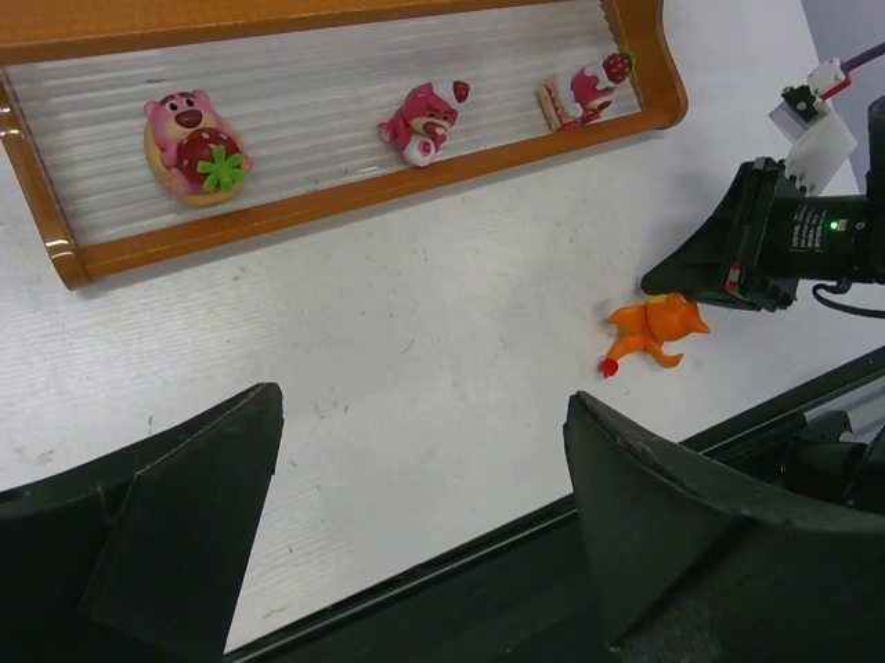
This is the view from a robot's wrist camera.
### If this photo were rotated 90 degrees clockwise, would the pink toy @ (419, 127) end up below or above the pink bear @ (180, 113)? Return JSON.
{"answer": "below"}

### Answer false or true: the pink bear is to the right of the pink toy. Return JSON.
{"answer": "false"}

